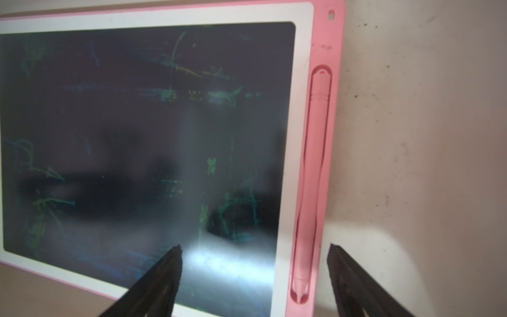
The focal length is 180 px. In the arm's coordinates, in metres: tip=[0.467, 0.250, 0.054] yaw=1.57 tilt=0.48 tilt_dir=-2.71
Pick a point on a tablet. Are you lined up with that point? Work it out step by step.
Tablet: at (154, 103)
Where the gripper would land: (257, 248)
Offset right in the picture: about -0.066 m
Offset up in the picture: about 0.080 m
Picture right, in the arm's axes = (cos(yaw), sin(yaw)) = (cos(1.57), sin(1.57)) = (0.001, 1.000)
Picture up, in the arm's axes = (-sin(yaw), cos(yaw)) = (-1.000, 0.001)
Move = offset right * picture right + offset up * picture up = -0.066 * (0.001, 1.000) + 0.080 * (-1.000, 0.001) = (-0.080, -0.066) m
Goal = tip + move = (0.467, 0.250) + (-0.080, -0.066) = (0.387, 0.184) m
Length of the move = sqrt((-0.080)^2 + (-0.066)^2) = 0.104 m
Lined up (within 0.02 m)? 0.104 >= 0.02, so no
